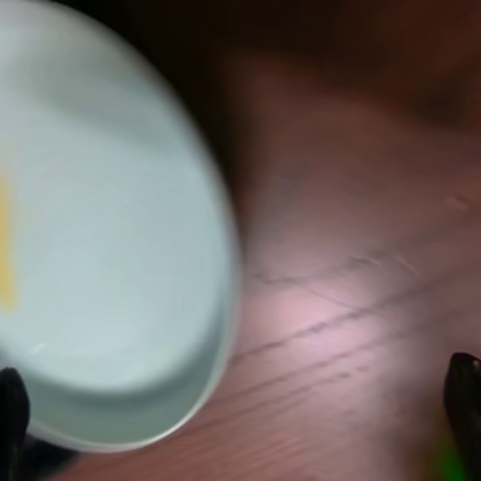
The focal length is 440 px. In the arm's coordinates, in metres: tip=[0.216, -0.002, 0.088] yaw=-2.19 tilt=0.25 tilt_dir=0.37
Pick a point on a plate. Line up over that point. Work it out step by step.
Plate: at (54, 219)
Spot straight below the gripper: (272, 254)
Gap right in the picture: about -0.102 m
Gap up in the picture: about 0.010 m
Picture right, in the arm's axes = (cos(yaw), sin(yaw)) = (cos(-2.19), sin(-2.19)) = (-0.580, -0.814)
Picture up, in the arm's axes = (-sin(yaw), cos(yaw)) = (0.814, -0.580)
Move = gap right * picture right + gap up * picture up = -0.102 * (-0.580, -0.814) + 0.010 * (0.814, -0.580) = (0.067, 0.077) m
New position = tip + move = (0.216, -0.002) + (0.067, 0.077) = (0.283, 0.075) m
Distance to move = sqrt(0.067^2 + 0.077^2) = 0.102 m
Already lined up (within 0.02 m)? 0.102 >= 0.02, so no
